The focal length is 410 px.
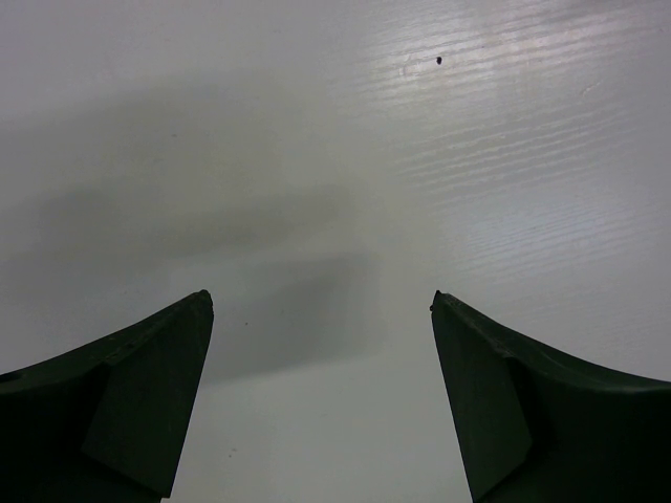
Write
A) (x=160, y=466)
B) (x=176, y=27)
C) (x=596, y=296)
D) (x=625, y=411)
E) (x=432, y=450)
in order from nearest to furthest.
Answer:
(x=625, y=411) < (x=160, y=466) < (x=176, y=27) < (x=596, y=296) < (x=432, y=450)

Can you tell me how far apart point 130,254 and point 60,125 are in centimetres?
6.3

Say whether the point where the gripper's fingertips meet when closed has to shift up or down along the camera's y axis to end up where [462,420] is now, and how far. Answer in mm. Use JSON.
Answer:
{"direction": "down", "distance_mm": 29}

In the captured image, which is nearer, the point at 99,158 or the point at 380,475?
the point at 99,158

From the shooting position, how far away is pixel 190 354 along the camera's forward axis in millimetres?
128

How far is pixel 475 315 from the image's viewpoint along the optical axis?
11.6cm

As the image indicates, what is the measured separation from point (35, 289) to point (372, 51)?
19.7 centimetres

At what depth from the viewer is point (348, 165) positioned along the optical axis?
0.624ft

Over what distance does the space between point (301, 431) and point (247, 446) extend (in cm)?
3.4

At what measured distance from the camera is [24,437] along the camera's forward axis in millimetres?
62

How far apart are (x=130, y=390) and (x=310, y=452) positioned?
180 mm

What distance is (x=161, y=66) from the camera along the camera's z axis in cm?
17.2

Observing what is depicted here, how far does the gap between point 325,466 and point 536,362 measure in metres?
0.207

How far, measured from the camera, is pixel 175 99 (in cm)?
17.6

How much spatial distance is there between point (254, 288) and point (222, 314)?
0.88 inches

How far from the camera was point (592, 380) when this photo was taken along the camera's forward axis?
0.224 feet

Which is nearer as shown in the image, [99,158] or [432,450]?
[99,158]

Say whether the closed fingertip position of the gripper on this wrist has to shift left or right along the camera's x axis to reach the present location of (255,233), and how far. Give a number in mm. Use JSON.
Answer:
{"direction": "left", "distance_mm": 34}

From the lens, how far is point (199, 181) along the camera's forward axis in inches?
7.42

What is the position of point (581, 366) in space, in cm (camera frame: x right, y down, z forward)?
(4.8, 2.2, 8.0)

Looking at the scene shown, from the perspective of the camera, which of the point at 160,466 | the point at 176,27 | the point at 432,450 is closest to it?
the point at 160,466

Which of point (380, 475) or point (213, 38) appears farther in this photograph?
point (380, 475)

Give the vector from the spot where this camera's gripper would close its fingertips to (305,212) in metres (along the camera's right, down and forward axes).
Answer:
(-0.009, -0.037, 0.047)

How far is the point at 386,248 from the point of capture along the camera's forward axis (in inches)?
8.08

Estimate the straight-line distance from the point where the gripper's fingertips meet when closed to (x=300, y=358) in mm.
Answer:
86

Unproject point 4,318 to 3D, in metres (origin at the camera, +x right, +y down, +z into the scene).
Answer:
(-0.169, 0.033, 0.205)

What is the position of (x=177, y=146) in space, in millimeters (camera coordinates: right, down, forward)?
(-72, -47, 183)
